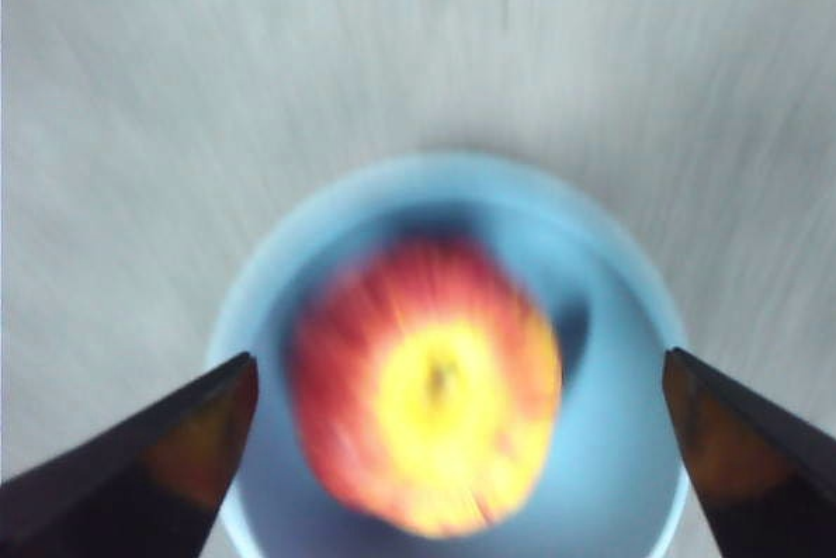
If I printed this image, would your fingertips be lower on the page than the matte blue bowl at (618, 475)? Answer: no
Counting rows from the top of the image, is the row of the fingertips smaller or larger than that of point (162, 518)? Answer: smaller
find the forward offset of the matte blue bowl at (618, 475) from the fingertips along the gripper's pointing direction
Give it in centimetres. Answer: 3.8 cm
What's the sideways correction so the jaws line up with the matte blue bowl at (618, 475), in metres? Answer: right 0.044 m
